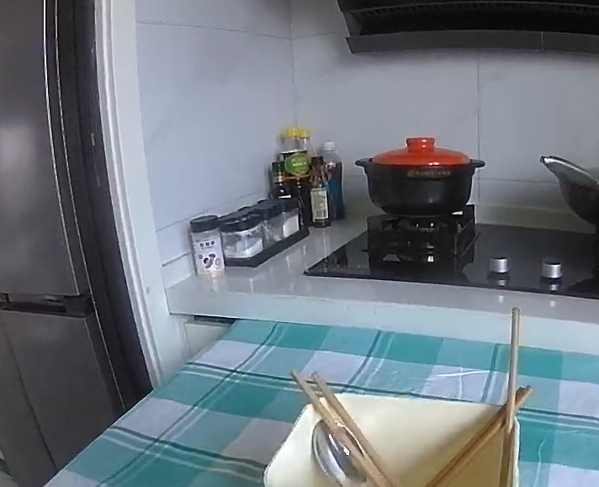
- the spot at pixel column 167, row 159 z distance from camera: 96.7 cm.
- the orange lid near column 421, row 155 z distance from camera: 97.1 cm.
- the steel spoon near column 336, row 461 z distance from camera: 38.0 cm.
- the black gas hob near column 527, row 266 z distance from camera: 86.3 cm.
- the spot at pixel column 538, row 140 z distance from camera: 113.2 cm.
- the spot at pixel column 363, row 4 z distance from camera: 110.2 cm.
